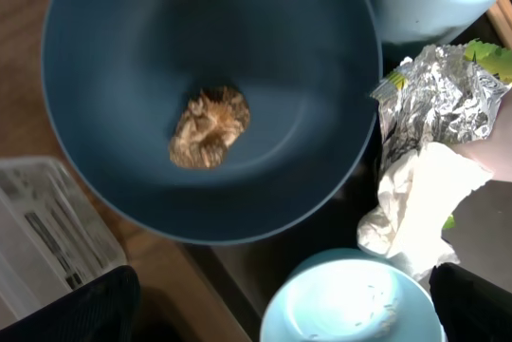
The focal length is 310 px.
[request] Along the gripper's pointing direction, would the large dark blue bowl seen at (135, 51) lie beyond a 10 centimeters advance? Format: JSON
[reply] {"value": true}
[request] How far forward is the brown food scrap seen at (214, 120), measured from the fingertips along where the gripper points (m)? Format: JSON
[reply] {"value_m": 0.130}
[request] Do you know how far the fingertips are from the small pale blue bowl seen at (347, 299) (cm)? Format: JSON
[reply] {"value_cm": 16.4}
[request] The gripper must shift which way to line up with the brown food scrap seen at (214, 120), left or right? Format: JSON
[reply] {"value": "left"}
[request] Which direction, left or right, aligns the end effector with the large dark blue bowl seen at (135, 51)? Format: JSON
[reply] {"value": "left"}
